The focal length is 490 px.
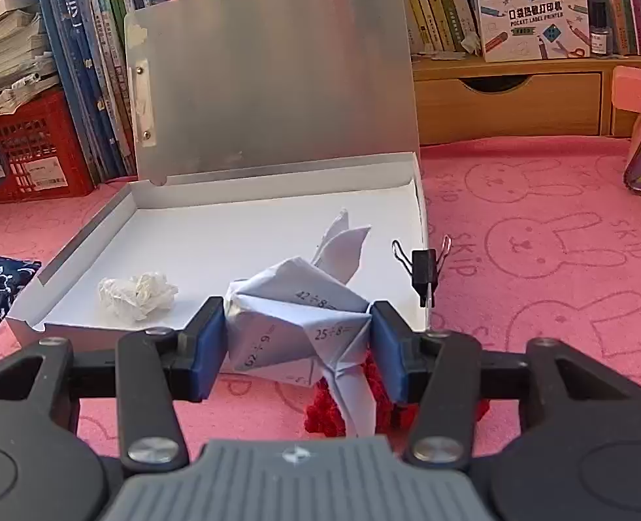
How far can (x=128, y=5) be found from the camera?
0.467 m

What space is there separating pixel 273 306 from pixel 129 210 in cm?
40.0

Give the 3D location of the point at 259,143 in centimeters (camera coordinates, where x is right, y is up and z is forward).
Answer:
(-6.3, 12.0, 49.0)

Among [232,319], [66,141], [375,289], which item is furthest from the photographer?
[66,141]

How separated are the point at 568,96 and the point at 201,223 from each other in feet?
1.268

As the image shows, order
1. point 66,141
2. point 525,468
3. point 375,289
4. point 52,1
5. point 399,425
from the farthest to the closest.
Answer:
point 66,141
point 52,1
point 375,289
point 399,425
point 525,468

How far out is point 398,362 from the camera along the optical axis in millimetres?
99

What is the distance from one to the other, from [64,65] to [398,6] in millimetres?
386

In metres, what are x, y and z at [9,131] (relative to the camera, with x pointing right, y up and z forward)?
(-0.413, 0.159, 0.534)

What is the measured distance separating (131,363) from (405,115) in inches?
15.92

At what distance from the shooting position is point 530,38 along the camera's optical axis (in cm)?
41.4

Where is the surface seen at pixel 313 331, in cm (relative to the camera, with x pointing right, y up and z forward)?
(-0.2, -1.8, 12.1)

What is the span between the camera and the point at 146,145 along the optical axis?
51.0 cm

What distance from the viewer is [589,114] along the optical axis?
1.421 ft

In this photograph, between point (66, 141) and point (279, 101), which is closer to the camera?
point (279, 101)

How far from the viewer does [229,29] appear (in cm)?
45.5

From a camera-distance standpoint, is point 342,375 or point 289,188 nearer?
point 342,375

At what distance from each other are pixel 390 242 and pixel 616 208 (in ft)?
0.648

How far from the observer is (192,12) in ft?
1.493

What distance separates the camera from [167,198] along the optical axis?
0.478m

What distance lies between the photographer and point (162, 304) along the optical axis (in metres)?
0.332

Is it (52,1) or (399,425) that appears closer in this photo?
(399,425)

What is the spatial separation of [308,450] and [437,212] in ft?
1.182
